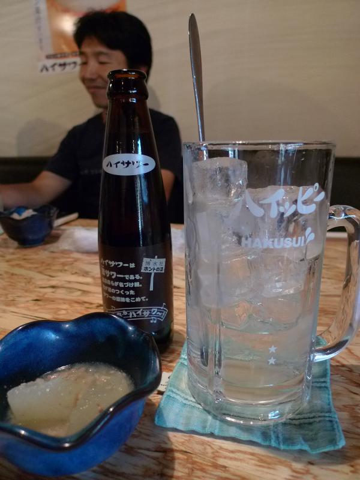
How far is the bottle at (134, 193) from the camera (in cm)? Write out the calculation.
Edges: (136, 70), (134, 326)
Real size ≈ 19.3 cm
Size in pixels = √((136 - 134)² + (326 - 70)²) = 256 px
Focal length ≈ 330 px
Distance from the camera = focal length · real size / size in pixels = 330 · 19.3 / 256 = 24.9 cm
